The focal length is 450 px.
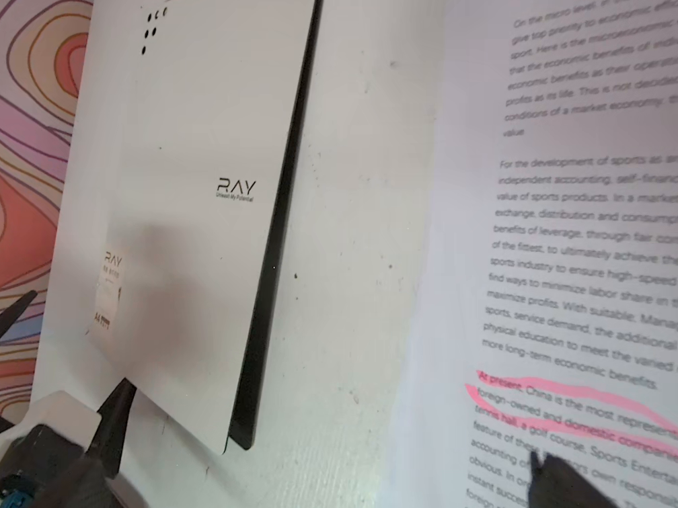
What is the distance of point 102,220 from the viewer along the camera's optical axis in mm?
498

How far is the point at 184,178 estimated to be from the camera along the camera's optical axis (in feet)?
1.232

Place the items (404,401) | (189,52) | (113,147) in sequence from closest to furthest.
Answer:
(404,401) → (189,52) → (113,147)

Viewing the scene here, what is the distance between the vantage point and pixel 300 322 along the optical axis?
0.270 meters

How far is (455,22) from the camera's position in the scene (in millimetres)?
215

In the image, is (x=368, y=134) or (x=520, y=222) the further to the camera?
(x=368, y=134)

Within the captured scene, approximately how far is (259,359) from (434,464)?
12.9 centimetres

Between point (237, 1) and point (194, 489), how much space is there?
348 mm

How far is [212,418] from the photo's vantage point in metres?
0.318

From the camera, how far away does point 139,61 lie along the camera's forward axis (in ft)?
1.527

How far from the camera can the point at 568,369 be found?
0.174m

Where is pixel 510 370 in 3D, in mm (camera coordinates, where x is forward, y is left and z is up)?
(188, -67, -43)

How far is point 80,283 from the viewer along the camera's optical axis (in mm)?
530

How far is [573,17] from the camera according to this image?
0.592ft

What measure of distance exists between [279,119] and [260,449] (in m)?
0.197

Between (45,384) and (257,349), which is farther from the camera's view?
(45,384)

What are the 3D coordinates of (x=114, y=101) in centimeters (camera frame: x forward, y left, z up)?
(50.6, 26.5, 16.8)

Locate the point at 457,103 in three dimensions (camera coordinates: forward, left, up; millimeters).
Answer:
(212, -54, 66)

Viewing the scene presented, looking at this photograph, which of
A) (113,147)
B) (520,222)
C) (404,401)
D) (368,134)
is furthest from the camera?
(113,147)

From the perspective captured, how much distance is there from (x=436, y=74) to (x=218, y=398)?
0.239 m

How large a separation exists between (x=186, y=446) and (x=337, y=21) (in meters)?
0.301

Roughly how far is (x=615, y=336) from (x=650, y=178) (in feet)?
0.172

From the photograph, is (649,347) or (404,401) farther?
(404,401)
